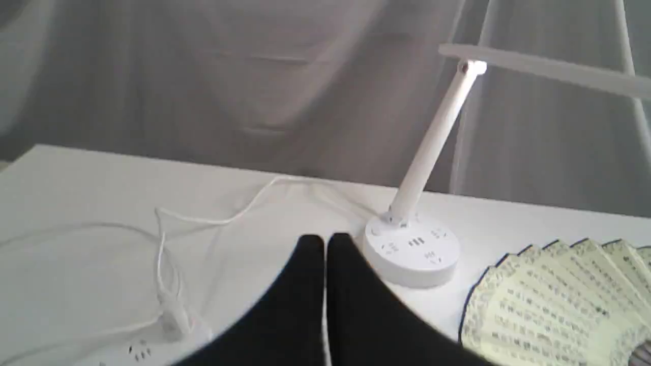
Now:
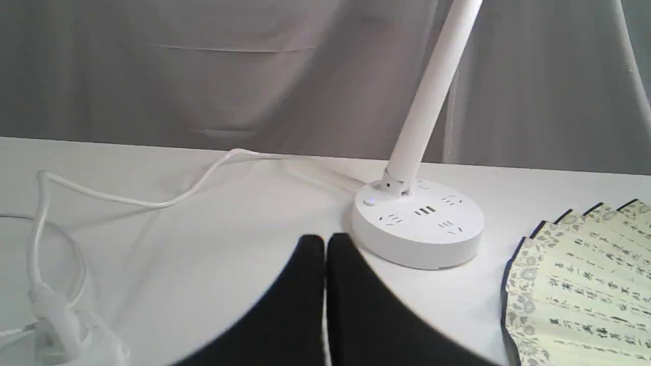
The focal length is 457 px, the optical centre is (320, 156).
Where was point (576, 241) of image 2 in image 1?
[529, 272]
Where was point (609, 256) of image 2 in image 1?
[550, 286]
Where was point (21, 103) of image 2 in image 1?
[84, 94]
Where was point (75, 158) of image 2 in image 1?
[155, 176]
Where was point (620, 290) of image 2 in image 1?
[550, 314]
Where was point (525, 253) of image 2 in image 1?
[487, 279]
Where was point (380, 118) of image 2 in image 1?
[398, 126]
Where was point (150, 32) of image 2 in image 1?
[199, 39]
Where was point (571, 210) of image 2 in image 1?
[532, 245]
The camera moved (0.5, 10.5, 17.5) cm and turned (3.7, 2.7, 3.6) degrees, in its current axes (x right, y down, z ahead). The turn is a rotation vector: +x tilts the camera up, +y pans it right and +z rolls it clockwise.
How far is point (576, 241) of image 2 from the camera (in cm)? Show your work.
Match in image 1: (529, 272)
Lens distortion: small
Corrected for the turn = (529, 272) rotated by (-3.7, -2.7, -3.6) degrees = (515, 288)
Shift in x = 515 - 576 = -61 px
Pixels from centre = 515 - 320 = 195 px
Depth = (focal length * move right - pixels from centre * move ahead) / shift = (457 * 0.5 - 195 * 17.5) / (-61) = (228.5 - 3412.5) / (-61) = -3184 / (-61) = 52.2 cm
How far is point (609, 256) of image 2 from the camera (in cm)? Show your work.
Match in image 1: (550, 286)
Lens distortion: small
Corrected for the turn = (550, 286) rotated by (-3.7, -2.7, -3.6) degrees = (536, 301)
Shift in x = 536 - 609 = -73 px
Pixels from centre = 536 - 320 = 216 px
Depth = (focal length * move right - pixels from centre * move ahead) / shift = (457 * 0.5 - 216 * 17.5) / (-73) = (228.5 - 3780) / (-73) = -3551.5 / (-73) = 48.7 cm
